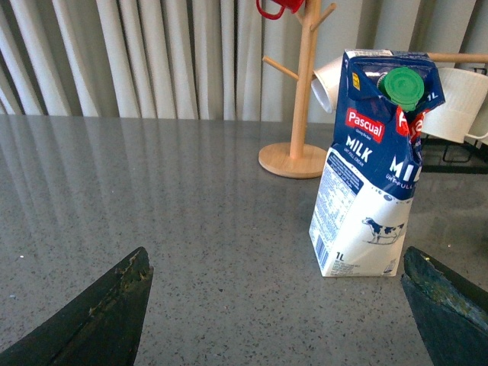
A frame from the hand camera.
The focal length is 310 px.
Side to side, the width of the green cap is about 3.0cm.
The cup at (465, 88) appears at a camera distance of 42.7cm.
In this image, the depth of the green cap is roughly 22.0cm.
